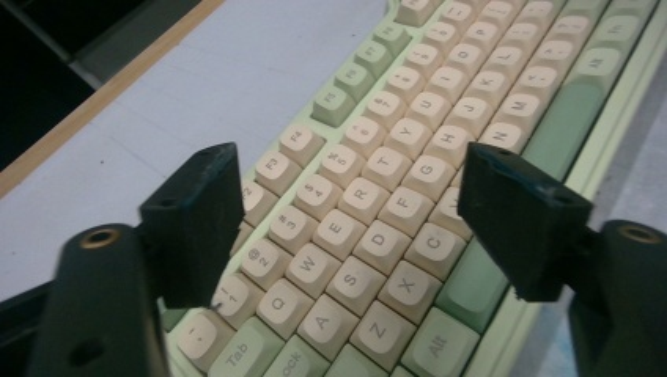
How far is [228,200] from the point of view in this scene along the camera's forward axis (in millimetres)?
97

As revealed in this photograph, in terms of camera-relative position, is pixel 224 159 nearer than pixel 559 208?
No

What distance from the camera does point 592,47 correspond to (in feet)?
0.52

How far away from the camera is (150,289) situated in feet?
0.21

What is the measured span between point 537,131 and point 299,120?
0.12 metres

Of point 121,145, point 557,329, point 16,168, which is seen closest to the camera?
point 557,329

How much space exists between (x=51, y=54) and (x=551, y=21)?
1627mm

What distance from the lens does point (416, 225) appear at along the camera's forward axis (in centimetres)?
13.7

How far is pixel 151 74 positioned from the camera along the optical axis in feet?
1.13

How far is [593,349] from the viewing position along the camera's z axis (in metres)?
0.06

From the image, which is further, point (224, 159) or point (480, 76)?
point (480, 76)

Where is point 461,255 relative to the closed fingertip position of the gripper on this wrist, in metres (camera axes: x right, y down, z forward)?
(0.044, 0.030, 0.022)

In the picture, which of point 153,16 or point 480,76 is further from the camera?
point 153,16

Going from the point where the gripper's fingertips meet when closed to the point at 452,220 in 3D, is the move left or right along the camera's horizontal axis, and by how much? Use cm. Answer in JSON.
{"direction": "right", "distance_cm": 4.1}

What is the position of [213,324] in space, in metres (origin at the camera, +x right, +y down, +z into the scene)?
(-0.047, 0.053, 0.133)

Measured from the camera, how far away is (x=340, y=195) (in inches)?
6.09

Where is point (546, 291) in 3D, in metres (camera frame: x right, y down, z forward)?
(0.049, 0.024, 0.079)

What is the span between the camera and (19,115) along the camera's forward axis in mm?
1290

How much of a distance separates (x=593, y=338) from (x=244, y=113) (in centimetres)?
24.3

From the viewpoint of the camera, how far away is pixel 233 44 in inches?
12.80

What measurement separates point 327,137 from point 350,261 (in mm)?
70

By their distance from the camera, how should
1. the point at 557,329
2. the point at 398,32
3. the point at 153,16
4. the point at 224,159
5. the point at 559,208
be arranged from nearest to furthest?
the point at 559,208 < the point at 224,159 < the point at 557,329 < the point at 398,32 < the point at 153,16

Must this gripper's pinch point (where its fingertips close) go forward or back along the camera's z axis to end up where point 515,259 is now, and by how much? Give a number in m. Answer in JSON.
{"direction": "back", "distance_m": 0.023}

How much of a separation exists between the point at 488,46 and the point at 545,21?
31 millimetres

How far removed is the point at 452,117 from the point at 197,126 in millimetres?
199

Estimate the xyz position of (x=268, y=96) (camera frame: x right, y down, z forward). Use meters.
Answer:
(-0.051, -0.071, 0.263)

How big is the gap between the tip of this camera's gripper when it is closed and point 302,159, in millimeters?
65
